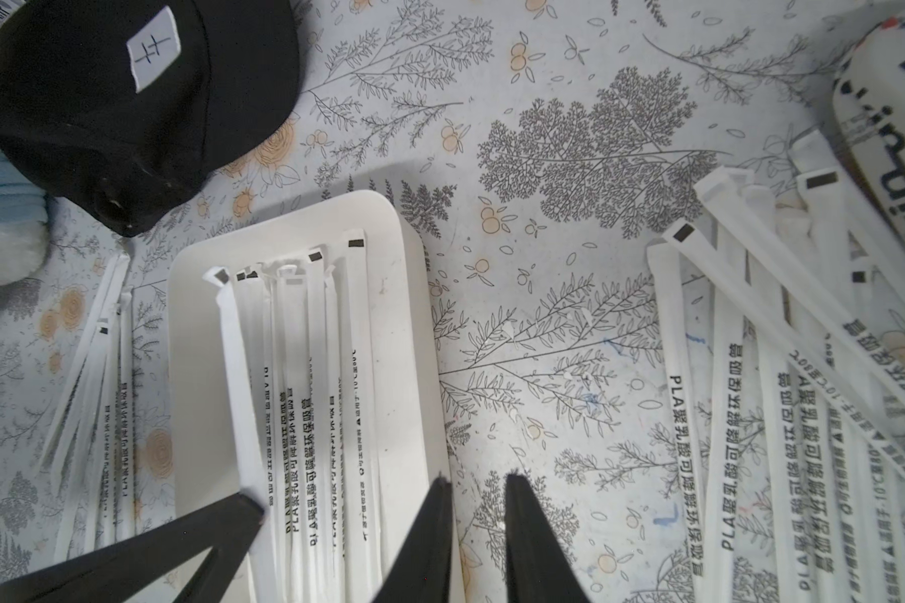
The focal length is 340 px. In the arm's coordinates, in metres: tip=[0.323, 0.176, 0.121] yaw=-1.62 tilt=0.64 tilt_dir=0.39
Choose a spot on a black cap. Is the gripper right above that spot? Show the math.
Black cap: pixel (146, 91)
Spot straight below the gripper: (536, 416)
Error right in the image ~ -0.269 m
Error up in the image ~ 0.207 m
Image right, in the arm's axes = (cos(yaw), sin(yaw)) = (cos(-1.62), sin(-1.62)) = (-0.049, -0.999)
Image up, in the arm's axes = (-sin(yaw), cos(yaw)) = (0.999, -0.049)
Move = error right * image right + error up * image up = -0.269 * (-0.049, -0.999) + 0.207 * (0.999, -0.049) = (0.220, 0.259) m
New position = tip + move = (0.323, 0.176) + (0.220, 0.259) = (0.543, 0.435) m
Length of the move = sqrt(0.220**2 + 0.259**2) = 0.340 m
Lined up (within 0.02 m)? 0.340 >= 0.02, so no
